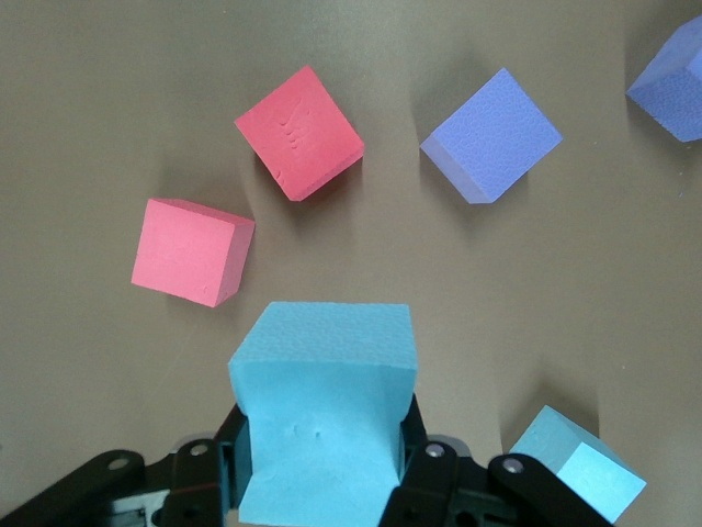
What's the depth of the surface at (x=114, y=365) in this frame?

0.356 m

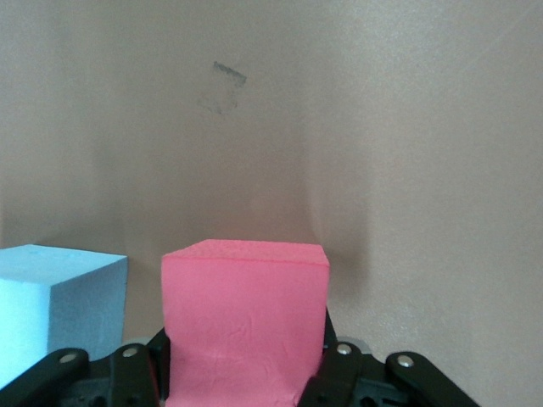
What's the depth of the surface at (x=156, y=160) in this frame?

0.180 m

